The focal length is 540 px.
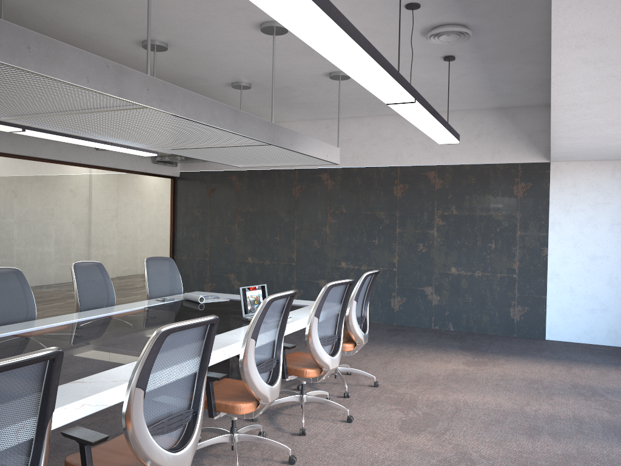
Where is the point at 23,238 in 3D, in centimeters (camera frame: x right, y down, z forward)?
(-396, 8, 744)

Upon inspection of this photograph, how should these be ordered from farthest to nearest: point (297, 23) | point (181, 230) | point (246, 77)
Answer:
point (181, 230)
point (246, 77)
point (297, 23)

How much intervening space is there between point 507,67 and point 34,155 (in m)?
6.20

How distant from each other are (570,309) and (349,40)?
254 inches

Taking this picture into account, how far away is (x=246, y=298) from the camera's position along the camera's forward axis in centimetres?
472

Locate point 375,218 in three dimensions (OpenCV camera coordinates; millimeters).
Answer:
(1058, -231, 8730)

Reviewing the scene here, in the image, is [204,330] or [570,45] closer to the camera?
[204,330]

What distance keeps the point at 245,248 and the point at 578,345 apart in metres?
5.54

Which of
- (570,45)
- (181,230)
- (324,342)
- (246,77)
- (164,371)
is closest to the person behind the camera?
(164,371)

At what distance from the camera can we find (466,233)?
8158mm

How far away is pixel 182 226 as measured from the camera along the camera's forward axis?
1029cm

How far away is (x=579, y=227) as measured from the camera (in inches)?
296

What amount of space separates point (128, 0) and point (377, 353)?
471cm

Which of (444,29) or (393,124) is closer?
(444,29)

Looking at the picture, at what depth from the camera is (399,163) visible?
856 cm

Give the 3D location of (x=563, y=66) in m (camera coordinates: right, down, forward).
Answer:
(1.47, -0.97, 3.13)

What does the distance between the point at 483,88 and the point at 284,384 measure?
4.41 m

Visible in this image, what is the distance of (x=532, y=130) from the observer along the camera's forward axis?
306 inches

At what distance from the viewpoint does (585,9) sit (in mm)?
2313

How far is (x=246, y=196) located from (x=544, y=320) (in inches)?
208

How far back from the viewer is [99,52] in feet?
18.6

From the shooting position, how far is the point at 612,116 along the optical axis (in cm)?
448

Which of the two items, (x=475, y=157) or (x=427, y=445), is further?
(x=475, y=157)
